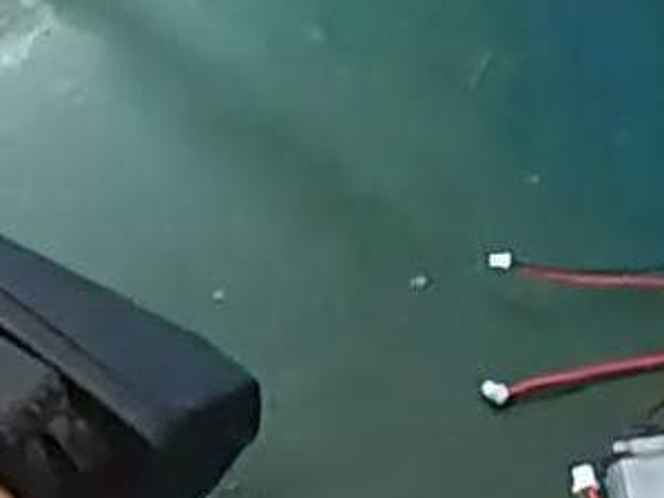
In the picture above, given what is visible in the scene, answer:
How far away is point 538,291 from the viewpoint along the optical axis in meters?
0.31

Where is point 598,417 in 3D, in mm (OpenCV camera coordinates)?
(58, 37, 303)

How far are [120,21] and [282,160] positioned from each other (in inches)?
2.96

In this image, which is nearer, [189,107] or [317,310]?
[317,310]

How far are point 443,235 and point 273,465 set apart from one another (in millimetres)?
68

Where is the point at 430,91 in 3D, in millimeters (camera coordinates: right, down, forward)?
(25, -40, 353)

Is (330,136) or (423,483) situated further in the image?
(330,136)

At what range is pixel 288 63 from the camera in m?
0.36

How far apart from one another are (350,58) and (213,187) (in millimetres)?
51

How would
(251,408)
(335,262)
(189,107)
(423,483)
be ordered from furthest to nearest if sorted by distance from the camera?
(189,107) → (335,262) → (423,483) → (251,408)

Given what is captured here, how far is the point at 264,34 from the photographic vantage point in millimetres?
370

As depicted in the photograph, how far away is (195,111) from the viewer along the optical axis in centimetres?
36.6

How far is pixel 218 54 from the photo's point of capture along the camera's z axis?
372 mm

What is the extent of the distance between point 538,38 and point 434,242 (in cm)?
6.8

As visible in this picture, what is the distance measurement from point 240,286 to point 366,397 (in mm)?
43

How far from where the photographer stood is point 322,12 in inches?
14.63

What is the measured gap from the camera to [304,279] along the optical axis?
1.081 feet

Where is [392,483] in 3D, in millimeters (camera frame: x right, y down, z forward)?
(13, 50, 301)

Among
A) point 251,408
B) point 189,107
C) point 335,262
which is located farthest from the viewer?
point 189,107

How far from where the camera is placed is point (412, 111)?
350 mm

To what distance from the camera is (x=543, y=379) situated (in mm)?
307

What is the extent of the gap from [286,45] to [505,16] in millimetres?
59

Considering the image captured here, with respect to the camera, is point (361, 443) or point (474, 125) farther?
point (474, 125)
